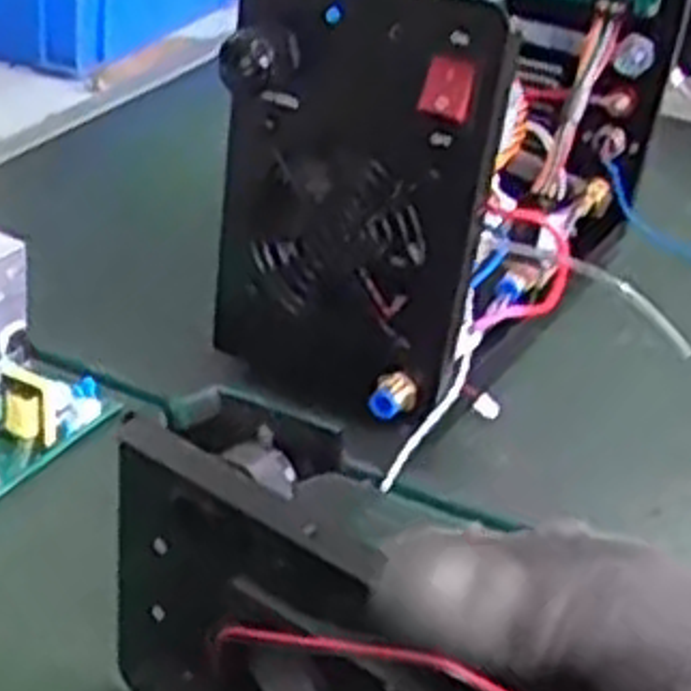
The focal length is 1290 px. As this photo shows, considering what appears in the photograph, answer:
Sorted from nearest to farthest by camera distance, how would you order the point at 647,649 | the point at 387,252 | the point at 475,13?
1. the point at 647,649
2. the point at 475,13
3. the point at 387,252

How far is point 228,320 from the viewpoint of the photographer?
0.65m

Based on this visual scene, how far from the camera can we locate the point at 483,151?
0.55m

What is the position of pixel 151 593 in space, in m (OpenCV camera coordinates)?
(-0.067, 0.086, 0.437)

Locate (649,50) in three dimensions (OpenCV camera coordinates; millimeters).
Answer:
(174, -168, 794)

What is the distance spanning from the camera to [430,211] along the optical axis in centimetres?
57.7

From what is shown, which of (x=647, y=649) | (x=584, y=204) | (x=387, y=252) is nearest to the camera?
(x=647, y=649)

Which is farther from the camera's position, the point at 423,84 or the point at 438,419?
the point at 438,419

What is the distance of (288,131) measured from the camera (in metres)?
0.60

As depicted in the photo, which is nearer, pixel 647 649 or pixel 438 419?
pixel 647 649

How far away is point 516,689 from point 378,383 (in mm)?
330

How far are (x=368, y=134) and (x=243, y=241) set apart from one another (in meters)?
0.09

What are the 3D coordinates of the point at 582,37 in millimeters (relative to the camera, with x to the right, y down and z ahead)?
(138, -178, 805)

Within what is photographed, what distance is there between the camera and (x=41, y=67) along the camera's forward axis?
1.06 meters

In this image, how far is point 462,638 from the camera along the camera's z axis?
0.30m

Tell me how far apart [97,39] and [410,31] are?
56.1 cm

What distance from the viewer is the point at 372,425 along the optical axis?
0.63 metres

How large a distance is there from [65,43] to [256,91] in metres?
0.51

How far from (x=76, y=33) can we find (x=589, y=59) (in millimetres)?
433

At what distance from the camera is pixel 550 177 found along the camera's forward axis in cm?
83.0

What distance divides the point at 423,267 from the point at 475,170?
55 mm

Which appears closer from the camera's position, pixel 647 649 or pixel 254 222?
pixel 647 649

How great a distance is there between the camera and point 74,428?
0.60 meters
